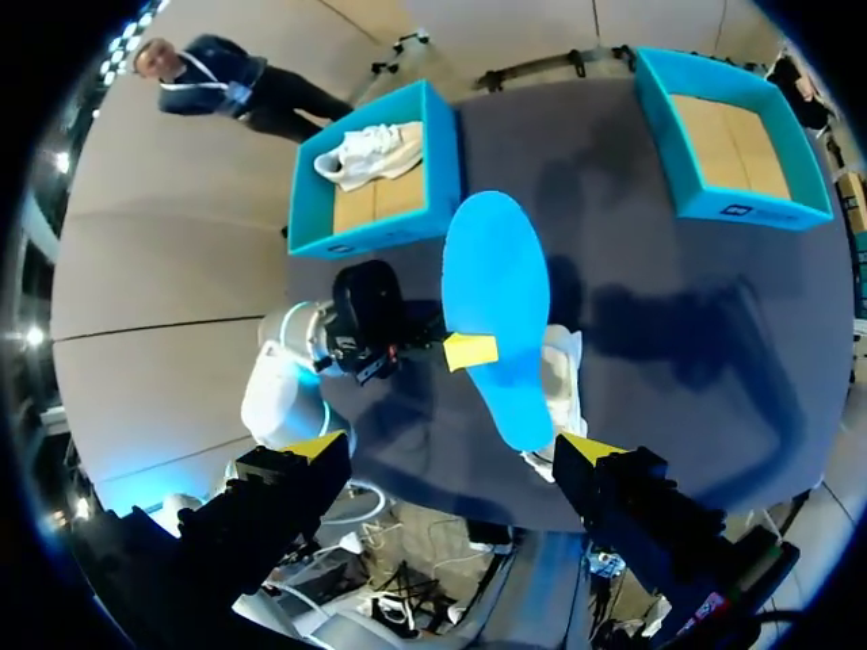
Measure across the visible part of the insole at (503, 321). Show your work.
Actual size ≈ 8.4 cm
Opposite edges: (445, 323), (548, 320)
Size in the image = √((548 - 445)² + (323 - 320)²) = 103 px
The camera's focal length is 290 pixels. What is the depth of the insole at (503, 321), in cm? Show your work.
Depth = focal length × actual size / size in the image = 290 × 8.4 / 103 = 23.7 cm
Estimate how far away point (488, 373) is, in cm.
24.3
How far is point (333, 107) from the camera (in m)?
1.059
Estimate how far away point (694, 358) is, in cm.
36.7
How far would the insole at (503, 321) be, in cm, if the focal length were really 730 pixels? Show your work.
Depth = focal length × actual size / size in the image = 730 × 8.4 / 103 = 59.5 cm
